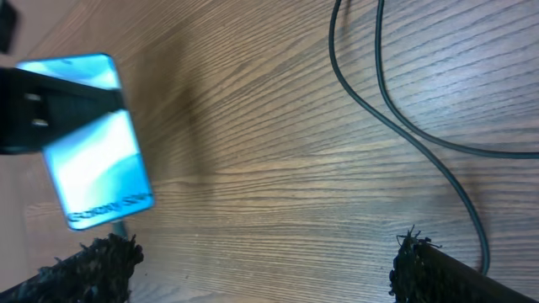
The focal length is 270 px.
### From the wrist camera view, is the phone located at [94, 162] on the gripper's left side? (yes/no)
Yes

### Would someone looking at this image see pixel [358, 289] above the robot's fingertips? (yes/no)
No

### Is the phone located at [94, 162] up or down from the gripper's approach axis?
Down

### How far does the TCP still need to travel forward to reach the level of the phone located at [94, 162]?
Approx. 15.0 cm

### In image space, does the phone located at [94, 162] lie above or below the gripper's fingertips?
Above

